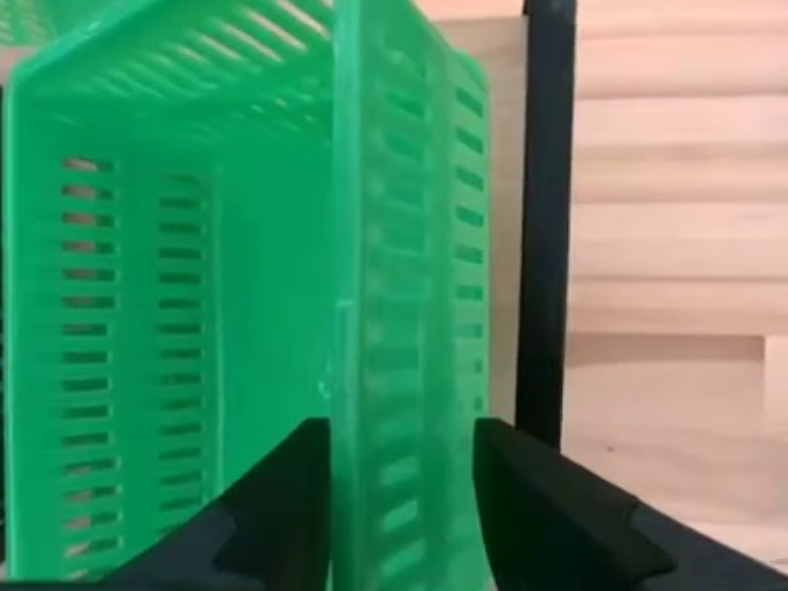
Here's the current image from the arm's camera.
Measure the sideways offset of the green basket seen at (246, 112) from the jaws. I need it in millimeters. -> left by 38
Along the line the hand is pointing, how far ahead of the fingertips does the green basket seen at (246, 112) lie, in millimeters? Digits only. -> 84
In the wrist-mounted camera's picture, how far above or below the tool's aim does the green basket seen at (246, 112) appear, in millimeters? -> up by 49
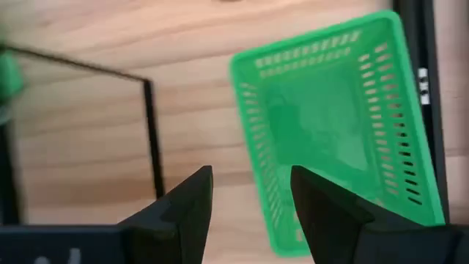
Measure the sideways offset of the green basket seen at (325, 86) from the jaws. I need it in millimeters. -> right by 73
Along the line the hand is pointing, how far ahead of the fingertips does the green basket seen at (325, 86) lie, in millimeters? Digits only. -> 124
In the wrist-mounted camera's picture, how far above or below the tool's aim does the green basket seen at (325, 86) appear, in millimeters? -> up by 20
